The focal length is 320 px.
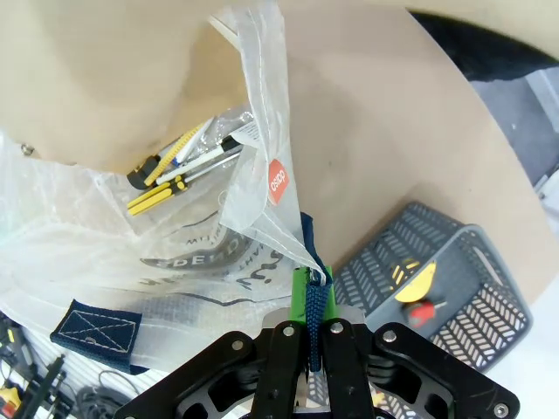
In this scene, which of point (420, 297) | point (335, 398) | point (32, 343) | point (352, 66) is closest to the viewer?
point (335, 398)

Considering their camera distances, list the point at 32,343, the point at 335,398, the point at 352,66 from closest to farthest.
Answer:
the point at 335,398, the point at 352,66, the point at 32,343

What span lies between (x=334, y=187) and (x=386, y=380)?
0.199 metres

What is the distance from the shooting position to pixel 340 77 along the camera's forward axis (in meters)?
0.243

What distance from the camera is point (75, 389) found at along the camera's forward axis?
1.713 feet

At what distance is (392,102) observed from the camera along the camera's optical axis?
25.0cm

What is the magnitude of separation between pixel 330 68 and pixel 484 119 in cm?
15.8

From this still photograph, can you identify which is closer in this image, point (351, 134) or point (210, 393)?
point (210, 393)

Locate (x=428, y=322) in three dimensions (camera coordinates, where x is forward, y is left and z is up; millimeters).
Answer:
(349, -184, -133)

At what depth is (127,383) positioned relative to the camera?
53.3 cm

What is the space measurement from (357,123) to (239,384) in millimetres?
225

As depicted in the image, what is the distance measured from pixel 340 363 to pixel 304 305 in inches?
1.37

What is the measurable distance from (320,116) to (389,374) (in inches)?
8.34

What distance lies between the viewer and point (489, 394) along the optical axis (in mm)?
65

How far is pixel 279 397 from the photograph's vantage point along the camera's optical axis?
7.5cm

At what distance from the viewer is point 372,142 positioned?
10.34 inches

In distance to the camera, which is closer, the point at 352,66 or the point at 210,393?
the point at 210,393

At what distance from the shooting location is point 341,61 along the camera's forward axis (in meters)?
0.238

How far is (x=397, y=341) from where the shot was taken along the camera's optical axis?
0.093 meters

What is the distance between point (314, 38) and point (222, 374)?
245 millimetres

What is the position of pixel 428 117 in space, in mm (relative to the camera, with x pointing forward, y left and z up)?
(253, -133, 88)

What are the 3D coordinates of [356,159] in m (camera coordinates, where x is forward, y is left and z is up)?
(0.268, -0.067, 0.049)

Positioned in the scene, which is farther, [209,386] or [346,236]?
[346,236]
